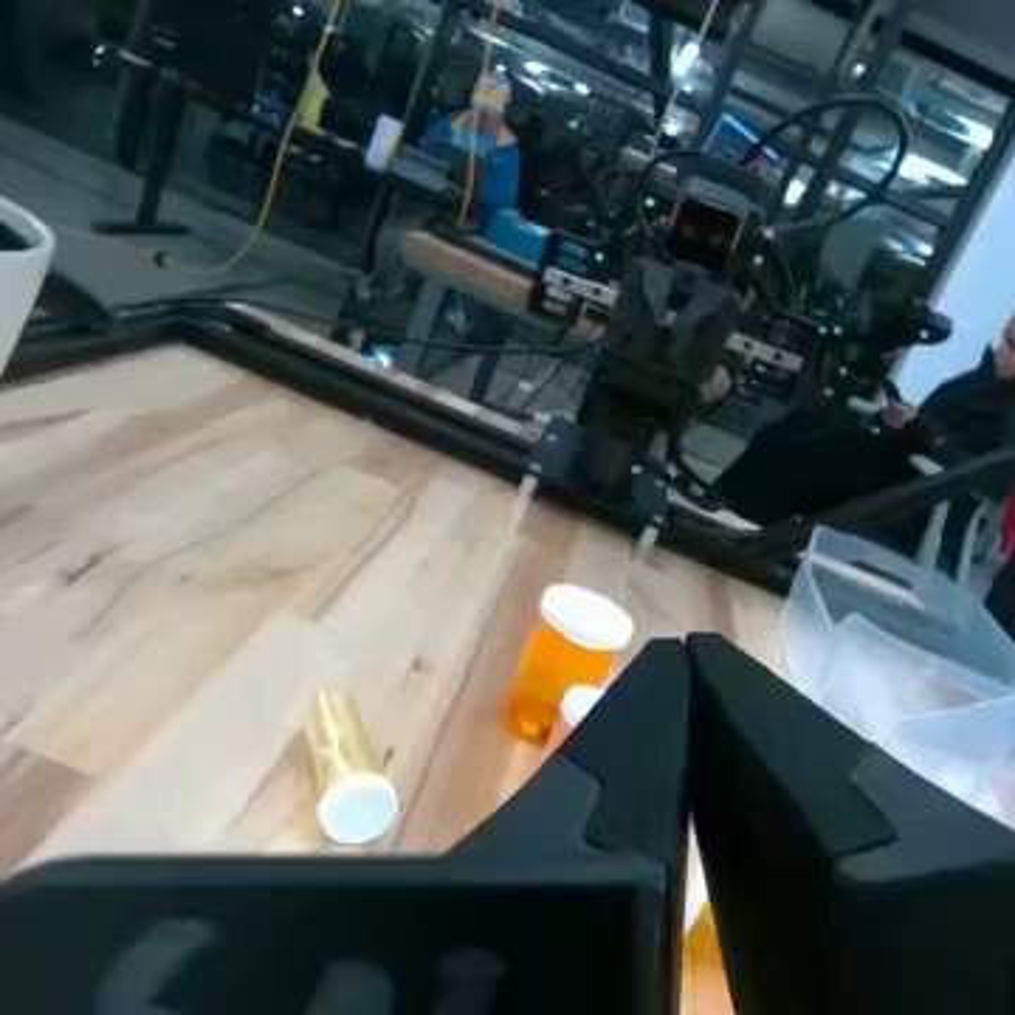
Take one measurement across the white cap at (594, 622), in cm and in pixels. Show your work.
True span ≈ 4.6 cm
Edge pixels: (541, 596), (629, 640)
Span in the image = sqrt((629 - 541)^2 + (640 - 596)^2) = 98 px
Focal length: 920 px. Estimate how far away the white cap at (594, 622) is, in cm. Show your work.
Depth = focal length * true span / span in the image = 920 * 4.6 / 98 = 43.2 cm
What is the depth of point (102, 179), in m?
4.357
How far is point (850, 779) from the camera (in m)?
0.069
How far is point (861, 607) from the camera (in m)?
0.756
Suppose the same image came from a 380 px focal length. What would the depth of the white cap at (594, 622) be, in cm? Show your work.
Depth = focal length * true span / span in the image = 380 * 4.6 / 98 = 17.8 cm
